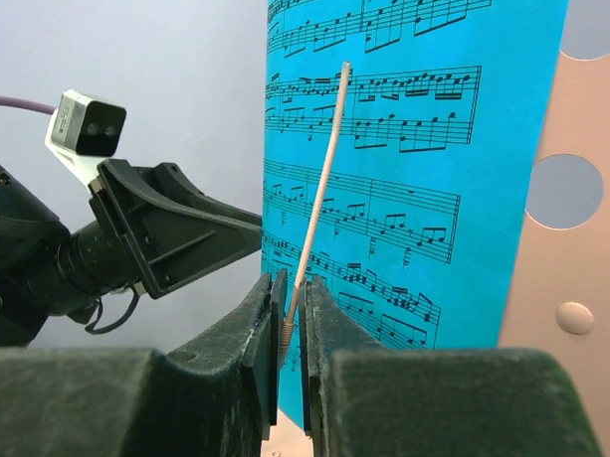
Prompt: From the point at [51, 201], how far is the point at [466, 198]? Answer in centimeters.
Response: 66.3

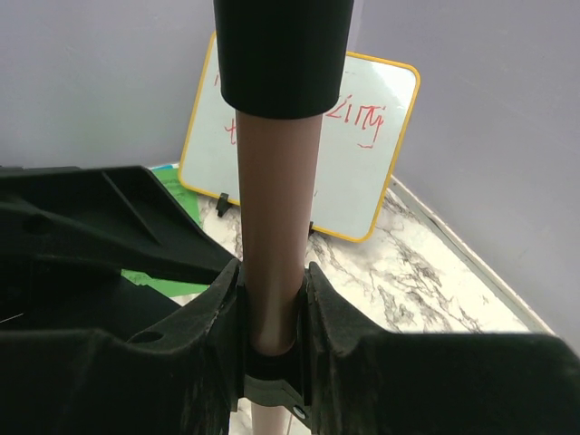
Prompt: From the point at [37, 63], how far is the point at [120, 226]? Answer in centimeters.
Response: 56.1

